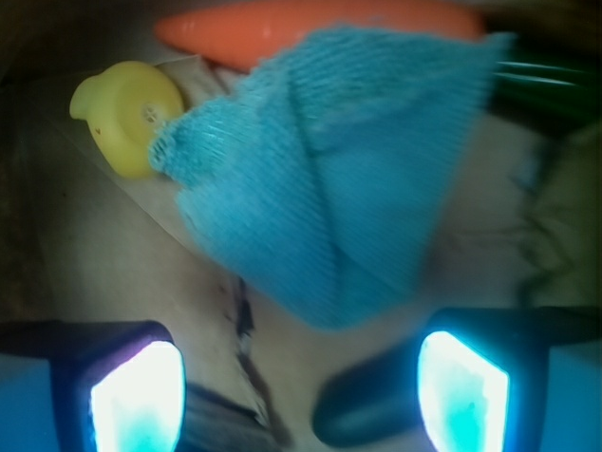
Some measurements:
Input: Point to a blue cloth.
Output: (329, 168)
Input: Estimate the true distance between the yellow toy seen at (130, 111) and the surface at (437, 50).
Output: Around 7.6 cm.
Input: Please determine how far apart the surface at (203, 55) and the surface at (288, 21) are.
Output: Around 2.9 cm.
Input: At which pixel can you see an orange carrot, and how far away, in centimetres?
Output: (280, 31), 8.2 cm
